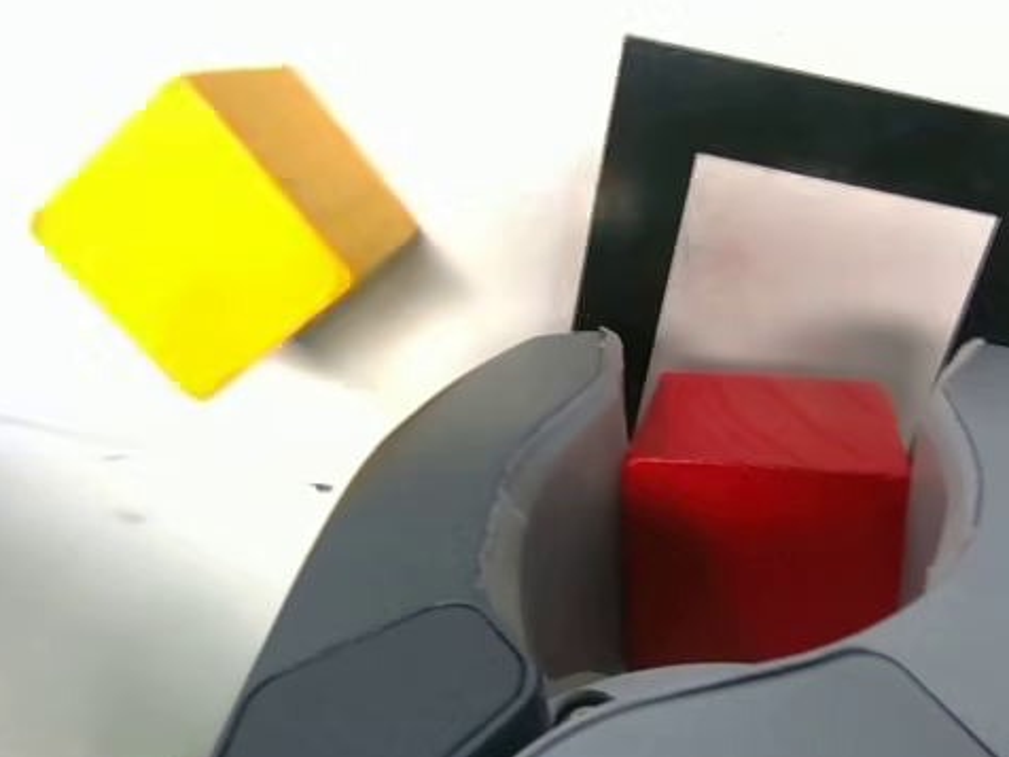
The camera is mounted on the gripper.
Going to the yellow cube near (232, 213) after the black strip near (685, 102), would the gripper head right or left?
Left
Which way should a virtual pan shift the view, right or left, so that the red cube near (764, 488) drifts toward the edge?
Left
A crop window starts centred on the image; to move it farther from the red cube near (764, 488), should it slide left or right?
Left
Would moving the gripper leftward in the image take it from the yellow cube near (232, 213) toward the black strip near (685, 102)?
No
